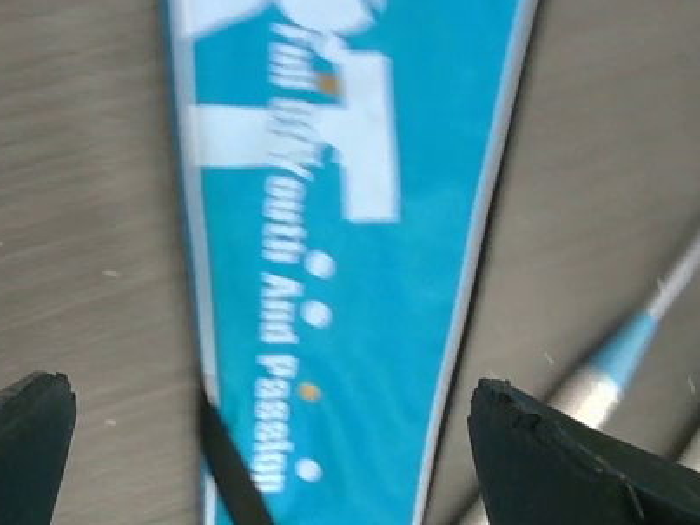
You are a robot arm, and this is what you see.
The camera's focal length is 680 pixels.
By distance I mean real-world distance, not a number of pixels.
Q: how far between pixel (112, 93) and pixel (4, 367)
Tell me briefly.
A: Estimated: 14.2 centimetres.
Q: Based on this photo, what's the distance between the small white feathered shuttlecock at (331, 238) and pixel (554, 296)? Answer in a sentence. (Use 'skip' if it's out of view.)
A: skip
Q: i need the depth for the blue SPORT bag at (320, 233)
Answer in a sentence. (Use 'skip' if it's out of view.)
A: I'd estimate 33.2 centimetres.
